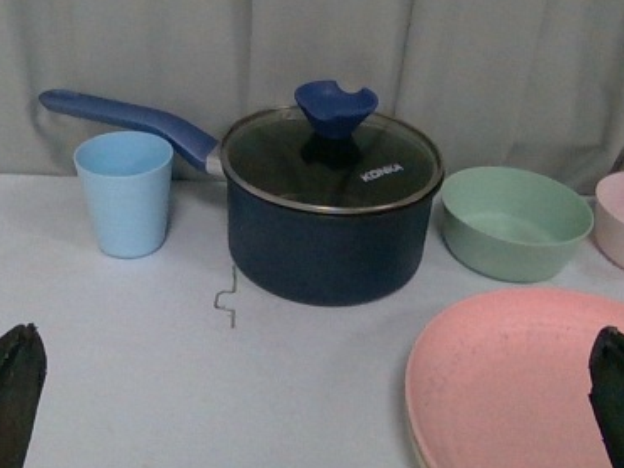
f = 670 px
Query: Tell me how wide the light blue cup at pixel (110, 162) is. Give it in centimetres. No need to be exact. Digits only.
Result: 6
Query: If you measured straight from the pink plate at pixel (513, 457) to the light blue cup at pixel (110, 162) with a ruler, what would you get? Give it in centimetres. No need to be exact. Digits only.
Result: 36
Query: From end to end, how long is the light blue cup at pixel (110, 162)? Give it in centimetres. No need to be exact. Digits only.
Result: 10
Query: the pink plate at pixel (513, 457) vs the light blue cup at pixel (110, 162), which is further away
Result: light blue cup
